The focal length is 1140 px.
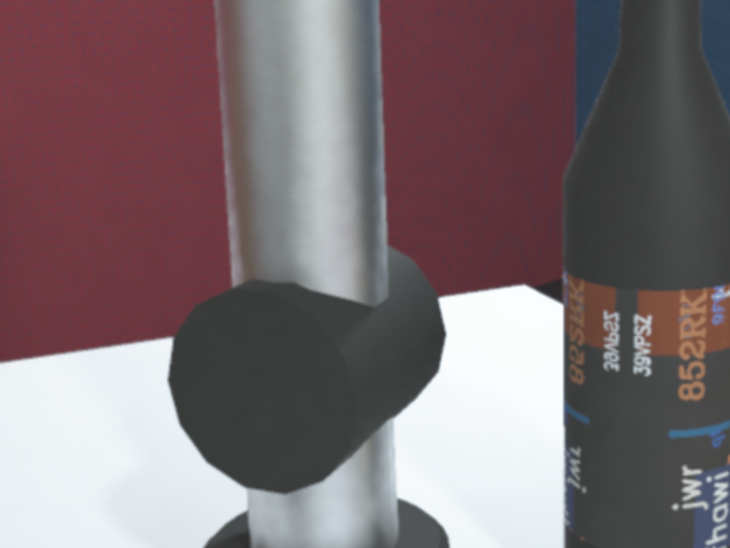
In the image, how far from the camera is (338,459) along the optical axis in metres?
0.423

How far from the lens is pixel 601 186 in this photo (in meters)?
0.422

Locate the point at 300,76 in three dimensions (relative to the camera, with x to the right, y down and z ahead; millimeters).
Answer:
(-23, -71, 410)

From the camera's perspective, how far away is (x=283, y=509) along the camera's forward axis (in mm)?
457

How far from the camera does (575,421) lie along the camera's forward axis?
458mm

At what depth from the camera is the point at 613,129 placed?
0.423 m

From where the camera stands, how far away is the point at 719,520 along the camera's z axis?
0.447m

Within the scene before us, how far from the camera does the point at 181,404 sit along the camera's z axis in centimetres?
44.9

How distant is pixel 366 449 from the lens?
0.454 metres

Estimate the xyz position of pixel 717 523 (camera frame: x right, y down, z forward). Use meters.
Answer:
(0.140, 0.099, 0.447)

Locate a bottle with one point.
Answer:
(657,310)
